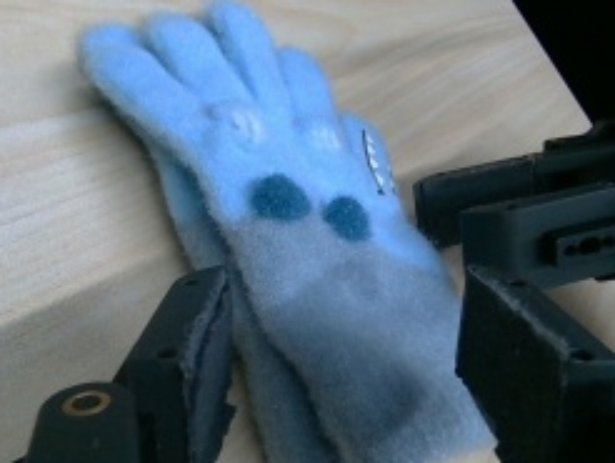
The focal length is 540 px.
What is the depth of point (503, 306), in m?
0.08
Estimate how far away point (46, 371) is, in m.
0.10
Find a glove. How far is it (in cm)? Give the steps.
Pixel: (308, 239)
Opposite edges: (173, 16), (457, 452)
Size in the image = √((457 − 173)² + (452 − 16)²) = 520 px
Physical size ≈ 12.8 cm
Distance = focal length × physical size / size in the image = 540 × 12.8 / 520 = 13.3 cm
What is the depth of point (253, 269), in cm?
11.9
